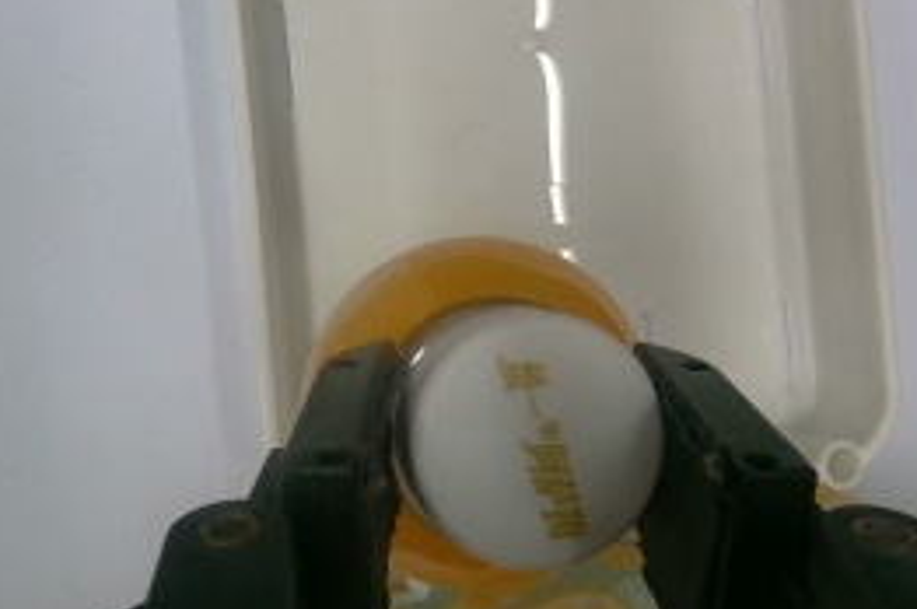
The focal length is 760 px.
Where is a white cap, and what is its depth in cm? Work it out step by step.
Position in the image: (533, 428)
Edge pixels: (400, 437), (659, 437)
Size in pixels = 659 − 400 = 259 px
Real size ≈ 3.2 cm
Depth = focal length × real size ÷ size in pixels = 760 × 3.2 ÷ 259 = 9.4 cm
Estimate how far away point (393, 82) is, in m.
0.26
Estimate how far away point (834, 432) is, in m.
0.27
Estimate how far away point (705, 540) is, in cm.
8.0
